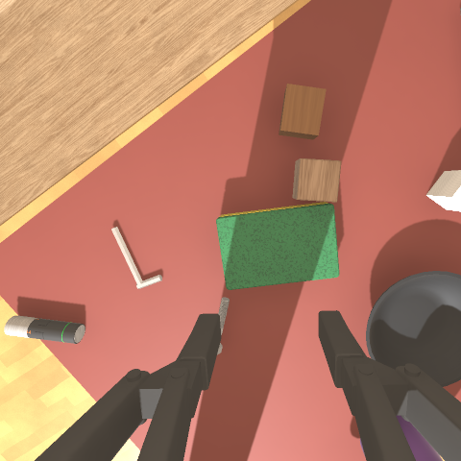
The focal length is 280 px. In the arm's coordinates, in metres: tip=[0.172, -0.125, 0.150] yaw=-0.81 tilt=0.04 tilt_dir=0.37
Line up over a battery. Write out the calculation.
Battery: at (44, 329)
Going straight down, the gripper lands at: (265, 263)
Error right in the picture ≈ -0.208 m
Error up in the picture ≈ -0.057 m
Picture right, in the arm's axes = (cos(yaw), sin(yaw)) = (cos(-0.81), sin(-0.81)) = (0.689, -0.724)
Picture up, in the arm's axes = (-sin(yaw), cos(yaw)) = (0.724, 0.689)
Move = error right × picture right + error up × picture up = -0.208 × (0.689, -0.724) + (-0.057) × (0.724, 0.689) = (-0.185, 0.111) m
Target = tip + move = (0.172, -0.125) + (-0.185, 0.111) = (-0.013, -0.014) m
Distance to move = √((-0.185)² + 0.111²) = 0.216 m
Lined up already (within 0.02 m)? 0.216 ≥ 0.02, so no
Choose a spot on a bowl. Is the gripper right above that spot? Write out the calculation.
Bowl: at (432, 326)
Going straight down, the gripper lands at: (265, 263)
Error right in the picture ≈ 0.160 m
Error up in the picture ≈ -0.075 m
Picture right, in the arm's axes = (cos(yaw), sin(yaw)) = (cos(-0.81), sin(-0.81)) = (0.689, -0.724)
Picture up, in the arm's axes = (-sin(yaw), cos(yaw)) = (0.724, 0.689)
Move = error right × picture right + error up × picture up = 0.160 × (0.689, -0.724) + (-0.075) × (0.724, 0.689) = (0.056, -0.168) m
Target = tip + move = (0.172, -0.125) + (0.056, -0.168) = (0.228, -0.293) m
Distance to move = √(0.056² + (-0.168)²) = 0.177 m
Lined up (within 0.02 m)? 0.177 ≥ 0.02, so no
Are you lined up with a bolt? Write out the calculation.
Bolt: at (223, 316)
Going straight down, the gripper lands at: (265, 263)
Error right in the picture ≈ -0.041 m
Error up in the picture ≈ -0.055 m
Picture right, in the arm's axes = (cos(yaw), sin(yaw)) = (cos(-0.81), sin(-0.81)) = (0.689, -0.724)
Picture up, in the arm's axes = (-sin(yaw), cos(yaw)) = (0.724, 0.689)
Move = error right × picture right + error up × picture up = -0.041 × (0.689, -0.724) + (-0.055) × (0.724, 0.689) = (-0.068, -0.008) m
Target = tip + move = (0.172, -0.125) + (-0.068, -0.008) = (0.104, -0.133) m
Distance to move = √((-0.068)² + (-0.008)²) = 0.068 m
Lined up (within 0.02 m)? 0.068 ≥ 0.02, so no
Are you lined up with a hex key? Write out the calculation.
Hex key: at (132, 264)
Going straight down, the gripper lands at: (265, 263)
Error right in the picture ≈ -0.124 m
Error up in the picture ≈ -0.002 m
Picture right, in the arm's axes = (cos(yaw), sin(yaw)) = (cos(-0.81), sin(-0.81)) = (0.689, -0.724)
Picture up, in the arm's axes = (-sin(yaw), cos(yaw)) = (0.724, 0.689)
Move = error right × picture right + error up × picture up = -0.124 × (0.689, -0.724) + (-0.002) × (0.724, 0.689) = (-0.087, 0.088) m
Target = tip + move = (0.172, -0.125) + (-0.087, 0.088) = (0.085, -0.037) m
Distance to move = √((-0.087)² + 0.088²) = 0.124 m
Lined up (within 0.02 m)? 0.124 ≥ 0.02, so no
